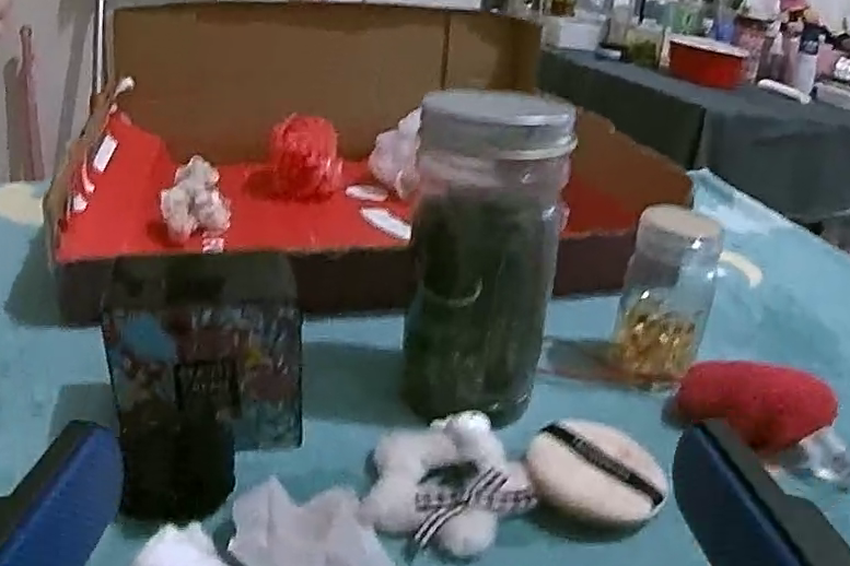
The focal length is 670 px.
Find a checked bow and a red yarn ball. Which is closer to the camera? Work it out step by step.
Checked bow: pixel (464, 497), depth ≈ 20.2 cm
Red yarn ball: pixel (300, 154), depth ≈ 45.5 cm
Compare the depths: 20.2 < 45.5
Answer: checked bow
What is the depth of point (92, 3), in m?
1.21
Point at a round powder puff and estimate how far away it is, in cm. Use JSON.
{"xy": [596, 476], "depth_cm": 21.4}
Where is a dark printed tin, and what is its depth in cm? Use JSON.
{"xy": [201, 351], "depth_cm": 21.4}
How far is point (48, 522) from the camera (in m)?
0.08
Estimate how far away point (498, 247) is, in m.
0.23
